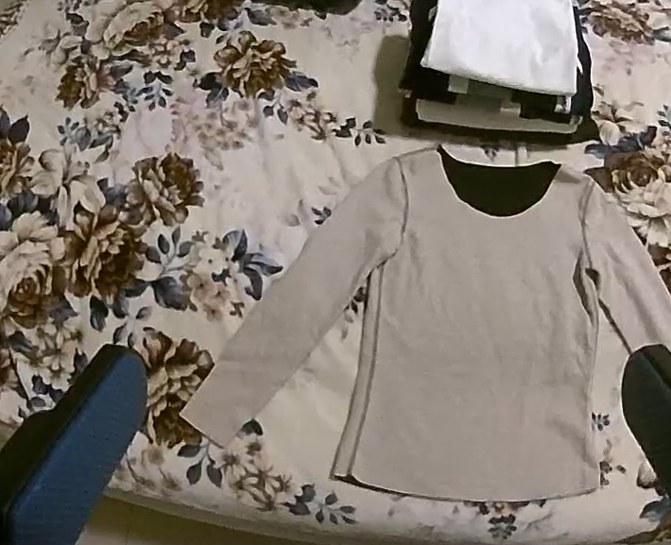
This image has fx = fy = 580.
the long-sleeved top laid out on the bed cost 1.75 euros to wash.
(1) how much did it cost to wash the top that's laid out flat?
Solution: it cost 1.75 euros to wash.
(2) Calculate the distance from the beige long-sleeved shirt seen at [461, 322] to the spot at [602, 466]. Use m. Roughly is fine. Leave out the unit.
Solution: 0.27
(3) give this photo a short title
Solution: laundry folding in progress
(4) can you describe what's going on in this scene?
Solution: a light beige long-sleeved top is spread out flat on a bed with a flowery cover in browns, creams and blues. a neat stack of folded clothes sits just beyond it, with a white piece on top. two dark gripper fingers with blue surfaces reach in from the left and right edges.
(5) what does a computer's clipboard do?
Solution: it temporarily holds whatever you copy or cut so you can paste it somewhere else.
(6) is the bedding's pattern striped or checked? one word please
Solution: floral
